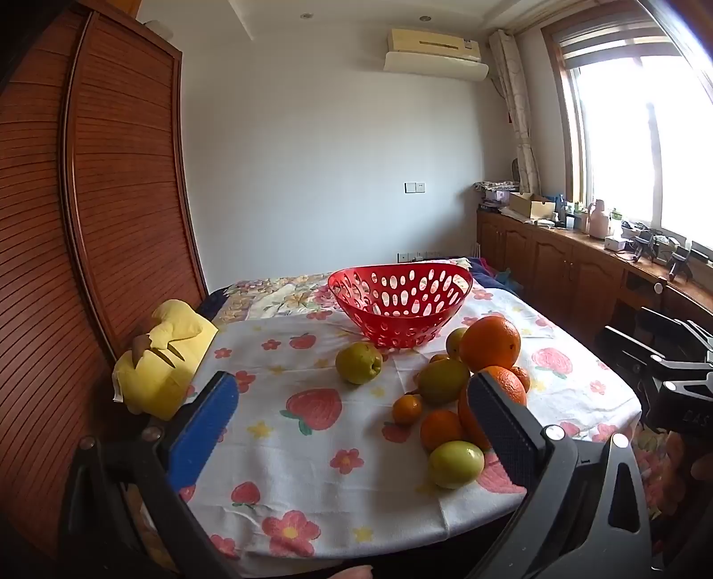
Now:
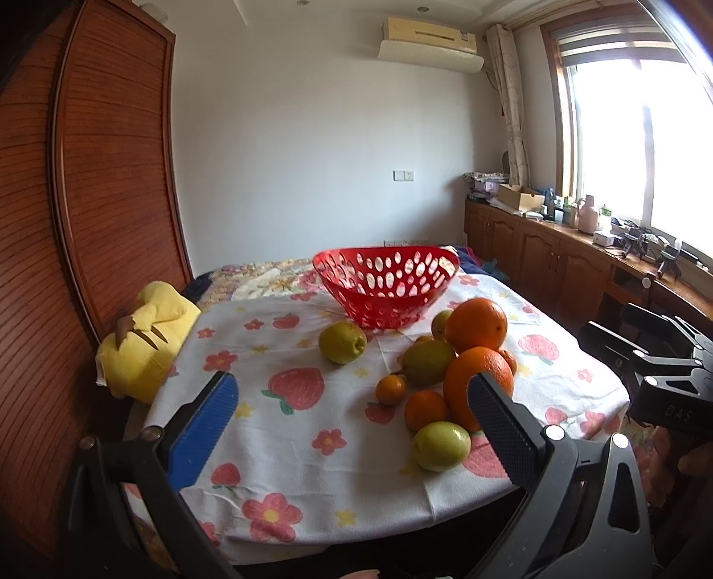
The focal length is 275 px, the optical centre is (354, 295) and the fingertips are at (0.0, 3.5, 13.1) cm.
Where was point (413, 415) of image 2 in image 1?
[429, 434]
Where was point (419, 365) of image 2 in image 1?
[435, 384]
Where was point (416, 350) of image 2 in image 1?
[431, 370]
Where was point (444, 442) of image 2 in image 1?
[458, 460]
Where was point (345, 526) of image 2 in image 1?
[362, 542]
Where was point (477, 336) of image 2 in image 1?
[491, 354]
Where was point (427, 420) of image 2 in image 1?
[443, 439]
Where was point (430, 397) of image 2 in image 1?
[445, 416]
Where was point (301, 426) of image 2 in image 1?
[319, 446]
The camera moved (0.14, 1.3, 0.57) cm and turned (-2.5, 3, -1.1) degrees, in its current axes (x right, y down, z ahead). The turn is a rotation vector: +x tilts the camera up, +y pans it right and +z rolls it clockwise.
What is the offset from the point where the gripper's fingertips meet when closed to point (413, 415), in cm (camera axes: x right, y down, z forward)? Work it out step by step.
Same point in image 1: (429, 434)
Lens distortion: too large to triangulate
Depth by eye ≈ 25.4 cm
Right of the camera ≈ 6.0 cm
Down from the camera ≈ 12.1 cm
From the fingertips = (right, down, depth) - fingertips = (6.0, 12.1, 25.4) - (0.0, 3.5, 13.1) = (6.0, 8.6, 12.3) cm
Would the fingertips close on that exact spot? no
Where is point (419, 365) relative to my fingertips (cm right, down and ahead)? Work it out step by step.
Same point in image 1: (435, 384)
Lens distortion: small
Without the rotation = (435, 384) rotated by (2.5, -3, 1.1) degrees = (417, 371)
Shift in y = 371 - 365 = 6 px, too small to triangulate
Depth by eye ≈ 30.5 cm
Right of the camera ≈ 7.6 cm
Down from the camera ≈ 8.1 cm
From the fingertips = (right, down, depth) - fingertips = (7.6, 8.1, 30.5) - (0.0, 3.5, 13.1) = (7.6, 4.6, 17.4) cm
Would the fingertips close on that exact spot? no
